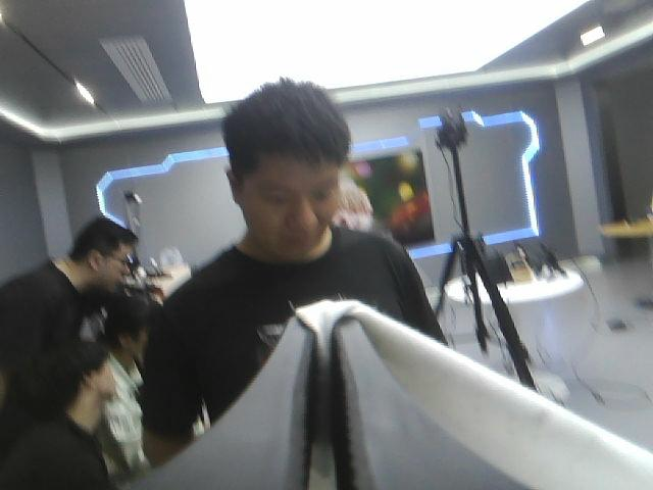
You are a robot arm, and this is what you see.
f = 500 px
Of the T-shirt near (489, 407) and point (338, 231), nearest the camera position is the T-shirt near (489, 407).
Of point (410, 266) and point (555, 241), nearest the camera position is point (410, 266).
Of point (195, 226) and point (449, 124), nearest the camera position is point (449, 124).
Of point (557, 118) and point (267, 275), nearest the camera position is point (267, 275).
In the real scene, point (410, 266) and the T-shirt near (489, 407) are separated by 21.5 inches, point to point.
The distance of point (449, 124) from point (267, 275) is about 45.1 inches.
